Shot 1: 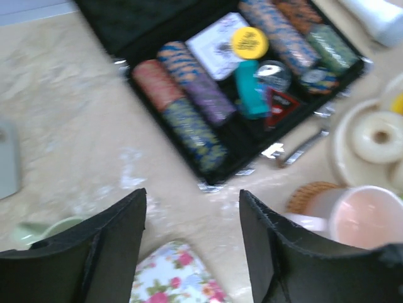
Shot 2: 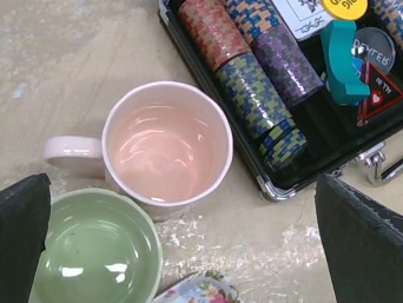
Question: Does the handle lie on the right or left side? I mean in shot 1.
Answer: right

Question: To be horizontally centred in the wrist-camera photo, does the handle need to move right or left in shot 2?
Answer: right

